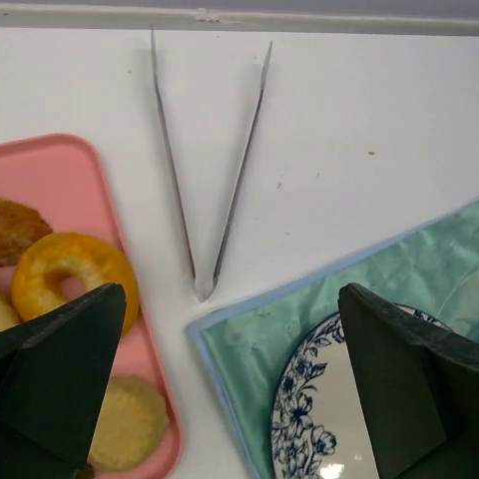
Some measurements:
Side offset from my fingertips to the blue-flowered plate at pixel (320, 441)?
right: 6.7 cm
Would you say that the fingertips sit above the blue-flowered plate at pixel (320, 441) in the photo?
yes
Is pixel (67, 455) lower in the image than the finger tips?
yes
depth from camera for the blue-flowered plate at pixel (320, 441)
32.1 cm
